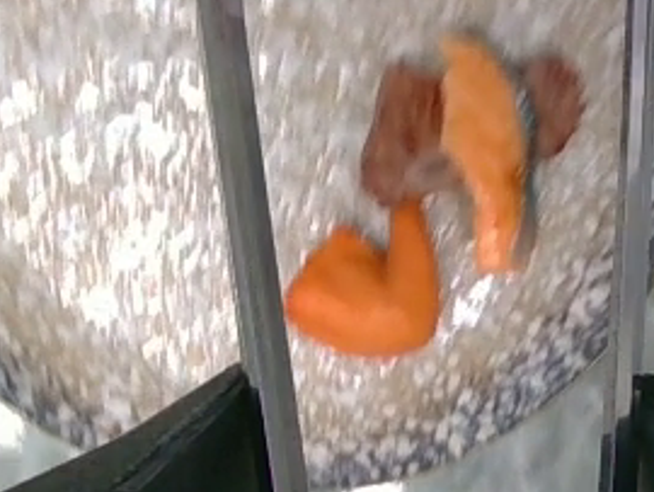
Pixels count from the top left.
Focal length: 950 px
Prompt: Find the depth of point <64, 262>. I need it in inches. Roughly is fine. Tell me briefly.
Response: 13 in.

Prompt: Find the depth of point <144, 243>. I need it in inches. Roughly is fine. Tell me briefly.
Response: 13 in.

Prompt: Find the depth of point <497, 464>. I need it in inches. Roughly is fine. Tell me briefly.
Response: 14 in.

